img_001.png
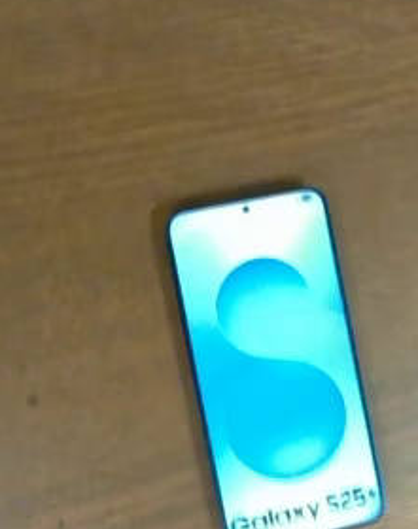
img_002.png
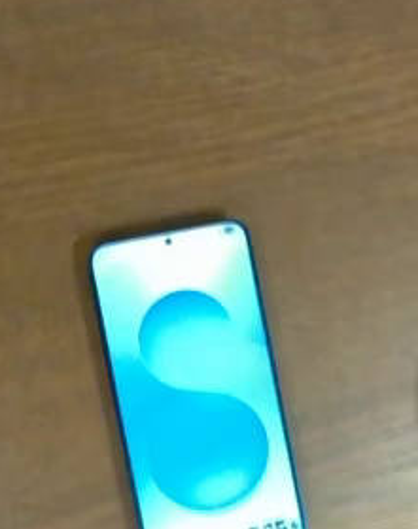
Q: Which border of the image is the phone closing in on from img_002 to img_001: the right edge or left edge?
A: right edge
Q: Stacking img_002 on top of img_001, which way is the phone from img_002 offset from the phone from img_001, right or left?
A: left
